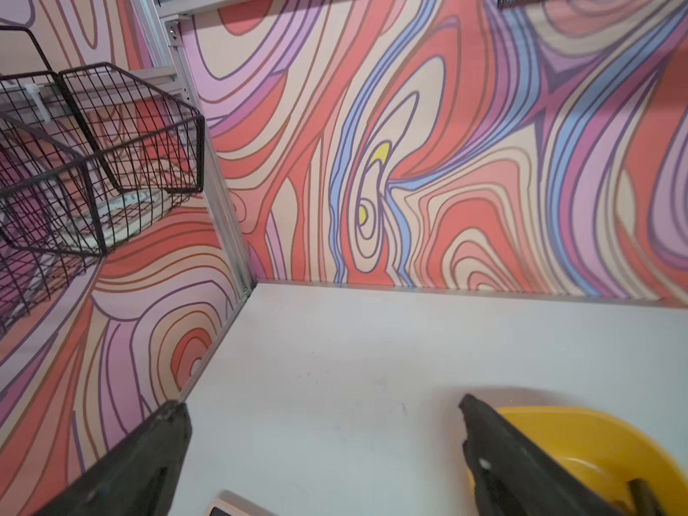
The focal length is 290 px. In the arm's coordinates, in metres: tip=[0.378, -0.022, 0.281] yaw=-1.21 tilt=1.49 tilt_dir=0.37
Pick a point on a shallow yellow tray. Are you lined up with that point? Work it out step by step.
Shallow yellow tray: pixel (600, 448)
Where the gripper would land if lowered straight down: below the picture
Error right in the picture ≈ 0.253 m
Error up in the picture ≈ 0.097 m
Picture right, in the arm's axes = (cos(yaw), sin(yaw)) = (cos(-1.21), sin(-1.21)) = (0.353, -0.936)
Picture up, in the arm's axes = (-sin(yaw), cos(yaw)) = (0.936, 0.353)
Move = error right * picture right + error up * picture up = 0.253 * (0.353, -0.936) + 0.097 * (0.936, 0.353) = (0.180, -0.203) m
New position = tip + move = (0.378, -0.022) + (0.180, -0.203) = (0.558, -0.225) m
Distance to move = sqrt(0.180^2 + (-0.203)^2) = 0.271 m
Lined up (within 0.02 m)? 0.271 >= 0.02, so no
